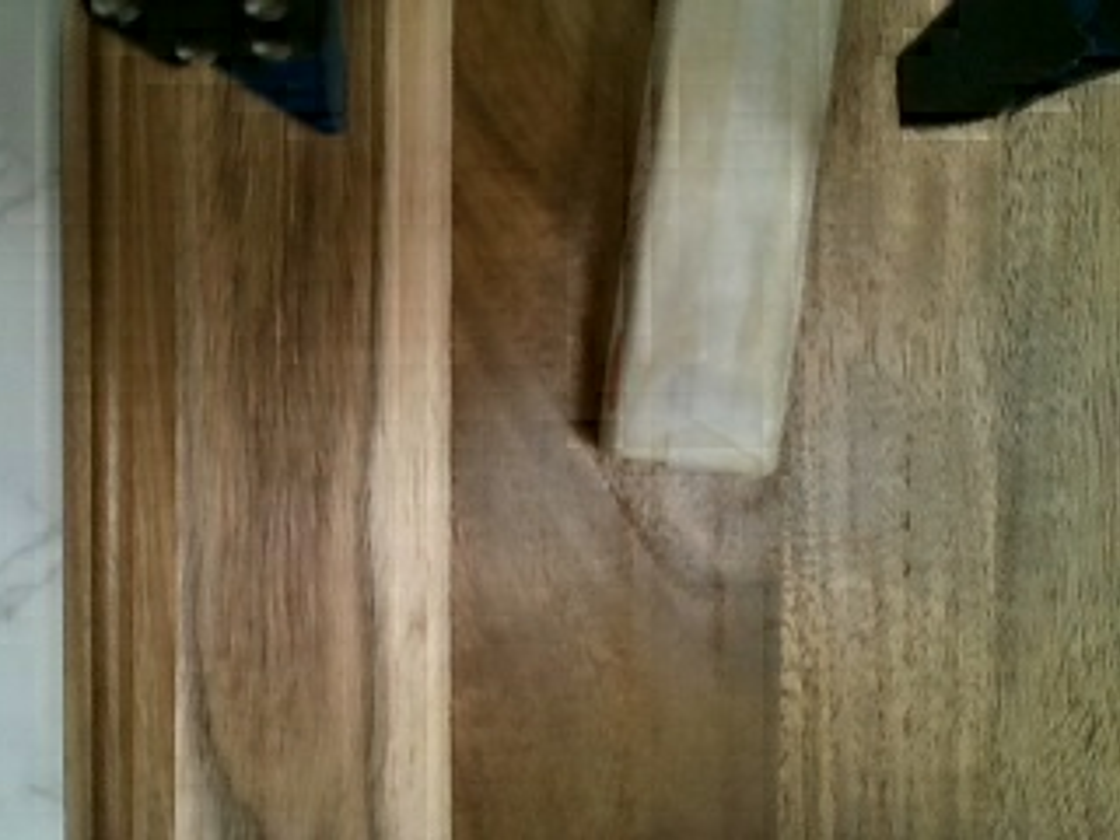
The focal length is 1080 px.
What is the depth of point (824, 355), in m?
0.24
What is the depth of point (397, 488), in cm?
24.8
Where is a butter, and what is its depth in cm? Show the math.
Location: (715, 225)
Endpoints: (631, 216), (808, 241)
Size in the image = √((808 − 631)² + (241 − 216)²) = 179 px
Physical size ≈ 3.5 cm
Distance = focal length × physical size / size in the image = 1080 × 3.5 / 179 = 21.1 cm
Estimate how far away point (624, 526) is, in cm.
24.4
